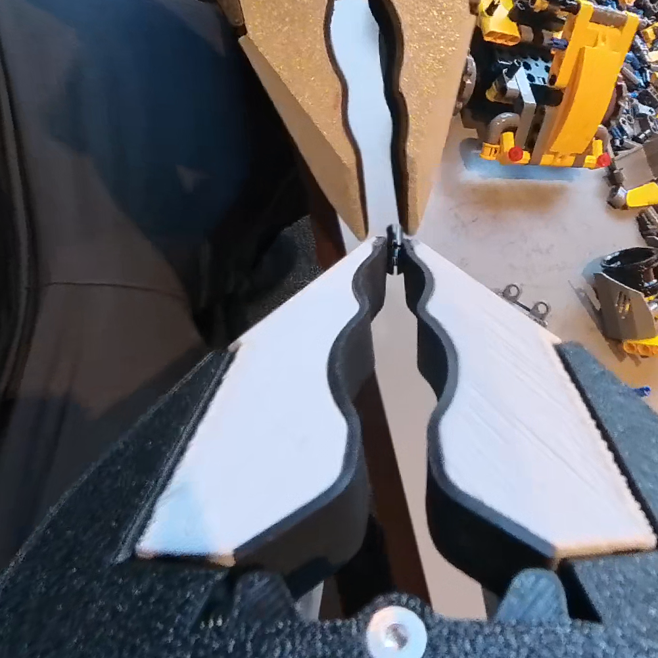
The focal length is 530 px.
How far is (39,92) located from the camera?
1.034 ft

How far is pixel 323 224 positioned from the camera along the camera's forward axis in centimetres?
25.6

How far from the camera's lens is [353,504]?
0.240ft

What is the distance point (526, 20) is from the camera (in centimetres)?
27.0

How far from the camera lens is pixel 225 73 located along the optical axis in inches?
14.53

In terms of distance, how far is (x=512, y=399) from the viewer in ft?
0.27

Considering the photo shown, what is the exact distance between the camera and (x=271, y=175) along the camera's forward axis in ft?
1.25

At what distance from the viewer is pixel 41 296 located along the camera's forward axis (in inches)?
11.25

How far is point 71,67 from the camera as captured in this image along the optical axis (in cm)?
32.6
